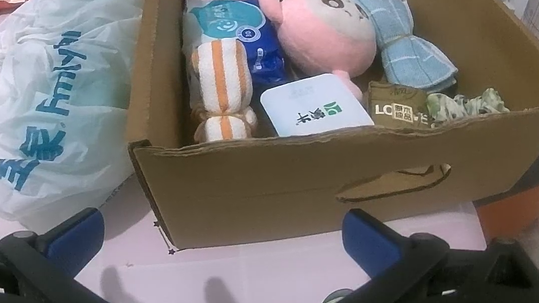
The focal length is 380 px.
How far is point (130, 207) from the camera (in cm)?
26.4
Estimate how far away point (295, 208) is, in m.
0.21
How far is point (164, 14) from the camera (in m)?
0.26
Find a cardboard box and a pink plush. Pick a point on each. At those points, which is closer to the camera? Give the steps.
Cardboard box: at (261, 188), depth: about 18.8 cm
Pink plush: at (326, 32), depth: about 28.8 cm
Comparison: 18.8 < 28.8
Answer: cardboard box
